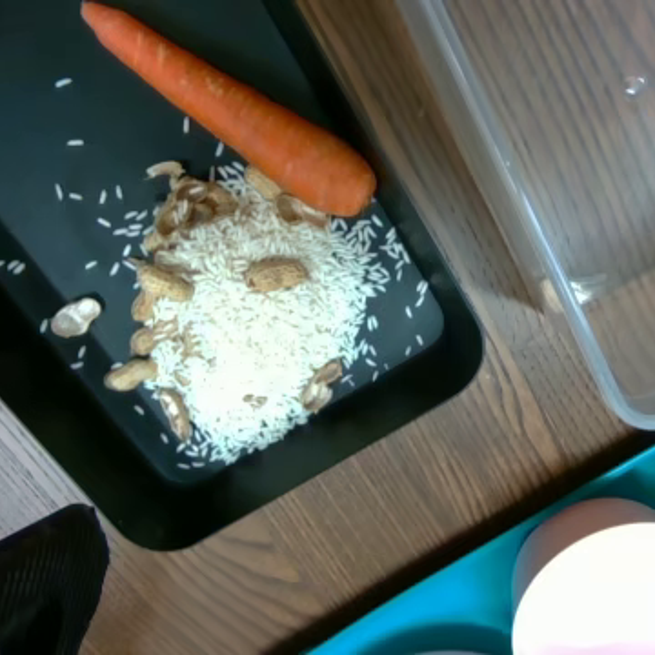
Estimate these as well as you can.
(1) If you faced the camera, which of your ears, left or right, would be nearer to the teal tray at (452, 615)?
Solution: Left
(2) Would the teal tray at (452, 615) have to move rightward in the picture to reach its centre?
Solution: No
